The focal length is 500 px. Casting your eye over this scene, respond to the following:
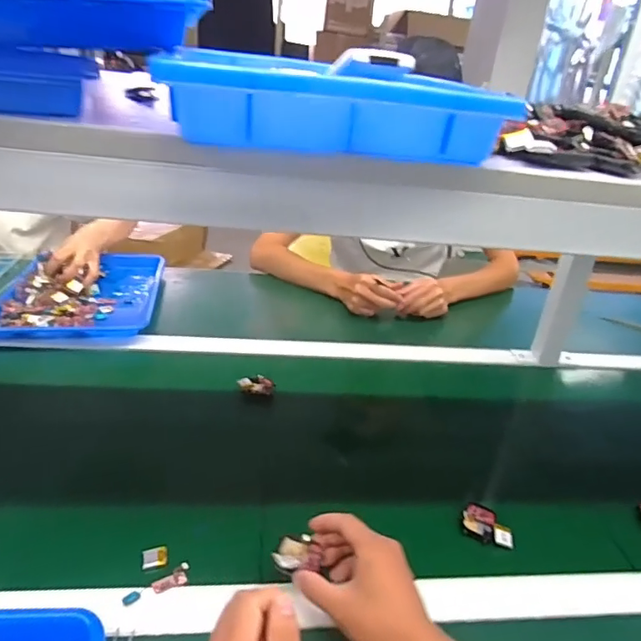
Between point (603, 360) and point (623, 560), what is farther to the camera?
point (603, 360)

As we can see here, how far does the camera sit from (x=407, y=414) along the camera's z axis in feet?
3.817

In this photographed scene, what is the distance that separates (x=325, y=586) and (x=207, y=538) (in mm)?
159

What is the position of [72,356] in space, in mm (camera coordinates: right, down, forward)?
(-384, 53, 799)

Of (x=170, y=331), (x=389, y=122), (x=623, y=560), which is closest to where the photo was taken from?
(x=389, y=122)

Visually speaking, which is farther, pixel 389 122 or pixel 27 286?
pixel 27 286

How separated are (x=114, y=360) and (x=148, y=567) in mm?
418

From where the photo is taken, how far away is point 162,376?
0.902 m

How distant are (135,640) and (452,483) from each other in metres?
0.825

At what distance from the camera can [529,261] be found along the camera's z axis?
1077 millimetres

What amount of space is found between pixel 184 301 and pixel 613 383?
0.829 meters

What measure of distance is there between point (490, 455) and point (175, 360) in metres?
0.675

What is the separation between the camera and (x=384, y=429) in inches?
47.15

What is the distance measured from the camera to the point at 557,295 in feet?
2.709

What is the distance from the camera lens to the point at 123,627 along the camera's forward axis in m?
0.457

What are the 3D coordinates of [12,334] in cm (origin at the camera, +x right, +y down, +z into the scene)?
(-46.6, 1.8, 78.5)

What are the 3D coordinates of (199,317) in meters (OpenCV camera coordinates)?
(-0.243, -0.009, 1.019)

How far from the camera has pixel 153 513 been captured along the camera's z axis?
0.580 m

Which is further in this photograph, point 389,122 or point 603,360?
point 603,360

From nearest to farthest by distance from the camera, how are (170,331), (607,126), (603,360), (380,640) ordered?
(607,126)
(380,640)
(603,360)
(170,331)

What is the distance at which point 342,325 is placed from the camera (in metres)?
1.000

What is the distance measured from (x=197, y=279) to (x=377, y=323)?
1.276ft

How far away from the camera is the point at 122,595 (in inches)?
18.80
